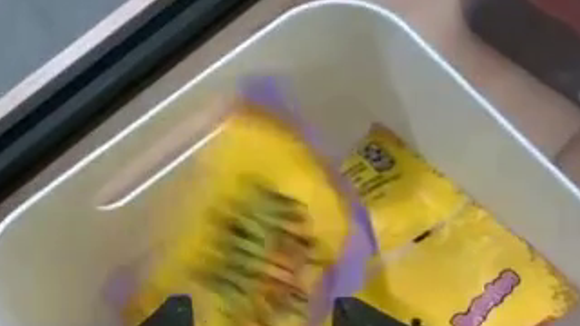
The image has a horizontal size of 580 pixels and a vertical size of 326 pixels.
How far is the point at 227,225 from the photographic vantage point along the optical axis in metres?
0.174

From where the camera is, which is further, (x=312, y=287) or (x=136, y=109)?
(x=136, y=109)

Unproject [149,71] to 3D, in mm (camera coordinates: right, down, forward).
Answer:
(-60, -39, 249)

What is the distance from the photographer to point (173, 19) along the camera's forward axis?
25.2 cm

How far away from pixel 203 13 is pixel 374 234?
0.123m

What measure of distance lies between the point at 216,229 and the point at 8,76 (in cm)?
113.1

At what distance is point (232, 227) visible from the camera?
17.4 centimetres

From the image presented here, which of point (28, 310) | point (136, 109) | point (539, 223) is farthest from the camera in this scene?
point (136, 109)

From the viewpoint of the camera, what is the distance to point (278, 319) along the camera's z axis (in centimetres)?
17.0

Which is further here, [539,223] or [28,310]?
[539,223]

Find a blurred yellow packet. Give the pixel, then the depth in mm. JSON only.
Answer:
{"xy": [261, 232], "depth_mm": 174}

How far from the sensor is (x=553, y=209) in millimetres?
163

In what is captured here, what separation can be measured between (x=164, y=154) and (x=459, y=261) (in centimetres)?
9.4

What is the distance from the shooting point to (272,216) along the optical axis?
17.6cm

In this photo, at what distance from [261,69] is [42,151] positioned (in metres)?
0.107

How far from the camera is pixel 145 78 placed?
0.249 m

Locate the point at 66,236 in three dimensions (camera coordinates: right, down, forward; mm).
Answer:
(-63, 20, 157)

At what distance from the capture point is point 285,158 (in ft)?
0.599
